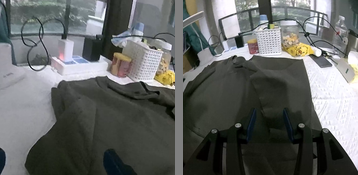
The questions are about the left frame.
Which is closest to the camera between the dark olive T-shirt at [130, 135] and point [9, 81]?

dark olive T-shirt at [130, 135]

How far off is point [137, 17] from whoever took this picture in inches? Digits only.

20.1

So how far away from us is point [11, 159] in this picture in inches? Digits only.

5.4

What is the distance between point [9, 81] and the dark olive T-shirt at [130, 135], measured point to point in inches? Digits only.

10.3

